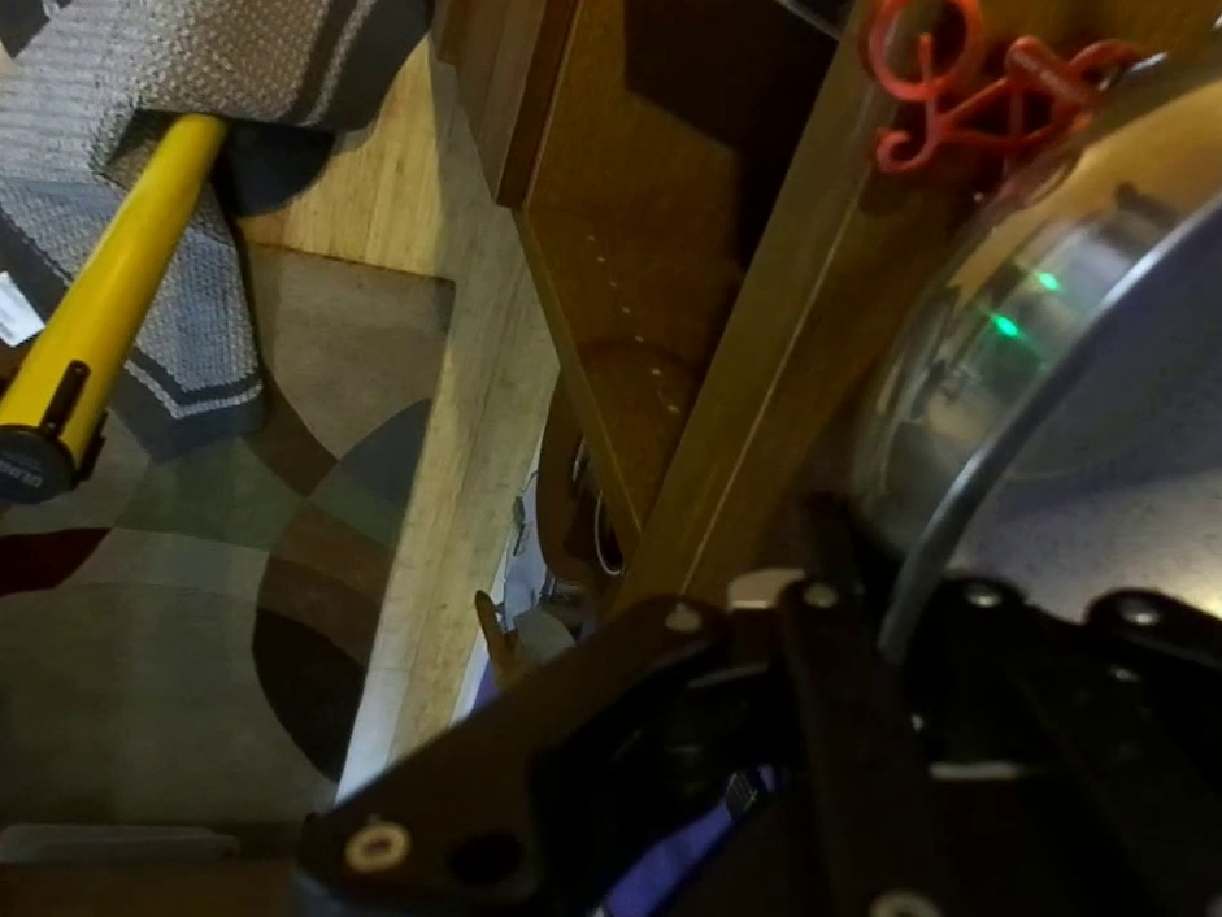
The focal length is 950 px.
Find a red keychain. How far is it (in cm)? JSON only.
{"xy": [1053, 77], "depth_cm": 17.6}
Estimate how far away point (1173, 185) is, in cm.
10.6
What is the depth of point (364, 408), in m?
1.84
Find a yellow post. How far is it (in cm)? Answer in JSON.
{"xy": [31, 451], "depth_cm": 65.7}
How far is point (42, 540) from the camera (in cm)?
182.8
